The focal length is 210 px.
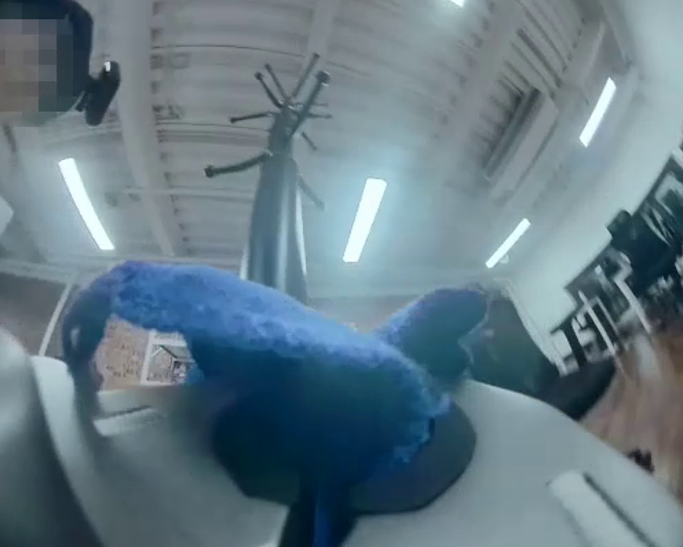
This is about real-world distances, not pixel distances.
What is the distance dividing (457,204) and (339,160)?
213.6cm

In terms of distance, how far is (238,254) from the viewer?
3.120 m

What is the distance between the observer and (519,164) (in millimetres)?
2150

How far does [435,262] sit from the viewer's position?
4.086 m

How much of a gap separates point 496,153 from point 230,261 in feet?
12.987

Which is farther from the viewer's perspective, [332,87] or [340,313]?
[340,313]

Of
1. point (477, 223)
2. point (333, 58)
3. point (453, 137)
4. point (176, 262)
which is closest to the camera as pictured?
point (333, 58)

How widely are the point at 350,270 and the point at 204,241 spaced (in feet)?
7.510

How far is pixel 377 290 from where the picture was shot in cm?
364.2

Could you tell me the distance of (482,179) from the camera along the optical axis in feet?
8.802

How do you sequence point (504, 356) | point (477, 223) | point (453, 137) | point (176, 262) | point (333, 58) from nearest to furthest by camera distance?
point (504, 356) → point (333, 58) → point (453, 137) → point (176, 262) → point (477, 223)

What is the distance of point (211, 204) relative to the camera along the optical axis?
2.349 metres

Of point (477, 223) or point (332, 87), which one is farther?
point (477, 223)

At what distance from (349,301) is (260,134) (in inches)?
105.43

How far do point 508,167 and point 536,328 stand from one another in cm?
369.7

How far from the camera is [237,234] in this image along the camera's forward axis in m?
2.821

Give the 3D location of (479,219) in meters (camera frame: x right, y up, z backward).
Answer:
(2.321, 0.863, -2.992)

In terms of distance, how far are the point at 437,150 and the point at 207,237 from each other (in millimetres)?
3394

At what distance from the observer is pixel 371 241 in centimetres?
339.9

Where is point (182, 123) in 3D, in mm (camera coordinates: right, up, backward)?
(-1647, 1467, -1498)

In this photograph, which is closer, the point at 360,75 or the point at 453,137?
the point at 360,75

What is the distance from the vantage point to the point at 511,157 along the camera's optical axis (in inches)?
80.67

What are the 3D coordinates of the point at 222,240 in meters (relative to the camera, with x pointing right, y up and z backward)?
(-1.775, 0.461, -2.843)
